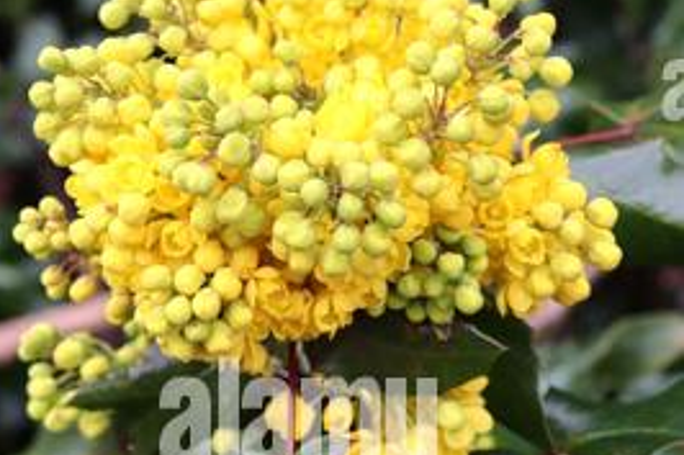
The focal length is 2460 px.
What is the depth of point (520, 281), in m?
0.288
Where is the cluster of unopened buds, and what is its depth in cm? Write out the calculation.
Location: (309, 163)
Edges: (21, 214), (561, 152)
Apparent span = √((561 − 21)² + (214 − 152)²) = 544 px
Actual span ≈ 6.2 cm
Depth = focal length × actual span ÷ apparent span = 2460 × 6.2 ÷ 544 = 28.0 cm
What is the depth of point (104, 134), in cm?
28.3
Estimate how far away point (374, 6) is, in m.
0.286
